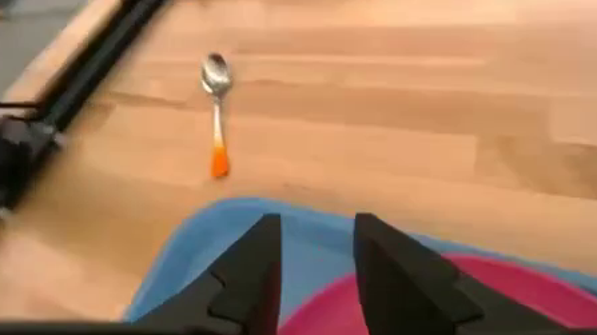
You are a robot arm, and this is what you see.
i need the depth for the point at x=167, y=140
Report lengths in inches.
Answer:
About 19.5 inches.
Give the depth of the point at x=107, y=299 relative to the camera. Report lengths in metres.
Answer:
0.380 metres or so.
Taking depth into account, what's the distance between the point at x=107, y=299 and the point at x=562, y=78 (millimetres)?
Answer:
Roughly 443 millimetres in a straight line.
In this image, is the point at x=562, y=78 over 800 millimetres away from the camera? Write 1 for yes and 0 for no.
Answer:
0
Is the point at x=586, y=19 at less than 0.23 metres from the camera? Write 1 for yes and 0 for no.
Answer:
0
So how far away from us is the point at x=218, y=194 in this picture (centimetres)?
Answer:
Close to 41.8 centimetres.
